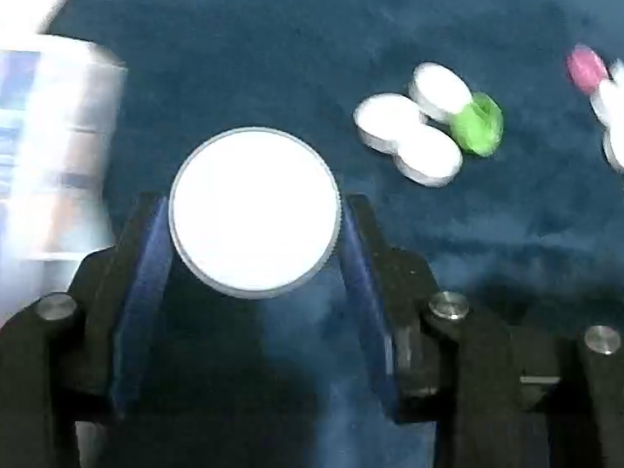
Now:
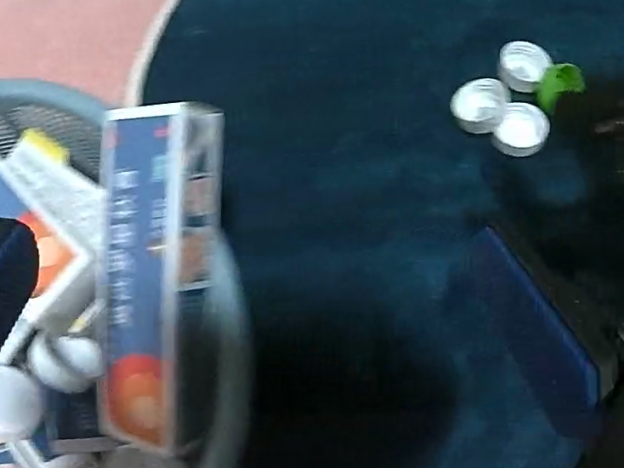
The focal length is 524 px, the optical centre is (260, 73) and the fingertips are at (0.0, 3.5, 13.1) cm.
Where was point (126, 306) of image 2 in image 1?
out of view
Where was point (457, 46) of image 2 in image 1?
[371, 60]
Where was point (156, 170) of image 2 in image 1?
[27, 107]
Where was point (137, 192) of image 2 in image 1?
[10, 136]
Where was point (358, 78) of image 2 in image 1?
[263, 73]
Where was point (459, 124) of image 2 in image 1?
[363, 138]
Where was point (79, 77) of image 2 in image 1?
out of view
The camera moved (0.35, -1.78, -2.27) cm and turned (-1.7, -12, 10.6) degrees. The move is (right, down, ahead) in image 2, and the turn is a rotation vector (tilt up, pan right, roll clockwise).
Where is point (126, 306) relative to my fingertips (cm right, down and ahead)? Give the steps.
Match in image 1: out of view, so can't triangulate
Depth by eye ≈ 17.3 cm
Right of the camera ≈ -4.9 cm
Down from the camera ≈ 8.5 cm
Offset = (right, down, depth) - fingertips = (-4.9, 8.5, 17.3) - (0.0, 3.5, 13.1) = (-4.9, 5.0, 4.2) cm
Would closing now pinch that exact spot? no
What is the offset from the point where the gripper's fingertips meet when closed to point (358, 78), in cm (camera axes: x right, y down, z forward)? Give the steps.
Match in image 1: (263, 73)
Lens distortion: small
Corrected for the turn = (263, 73) rotated by (1.7, 12, -10.6) degrees = (372, 46)
Shift in y = 46 - 78 = -32 px
Pixels from centre = 46 - 73 = -27 px
Depth = (focal length * move down - pixels from centre * move ahead) / shift = (524 * (-1.78) - (-27) * (-2.27)) / (-32) = (-932.72 - 61.29) / (-32) = -994.01 / (-32) = 31.1 cm
Right of the camera = (x - centre x) * depth / focal length = (358 - 260) * 31.1 / 524 = 5.8 cm
Down from the camera = (y - centre y) * depth / focal length = (78 - 73) * 31.1 / 524 = 0.3 cm
Offset = (right, down, depth) - fingertips = (5.8, 0.3, 31.1) - (0.0, 3.5, 13.1) = (5.8, -3.2, 18.0) cm
Would closing now pinch that exact spot? no
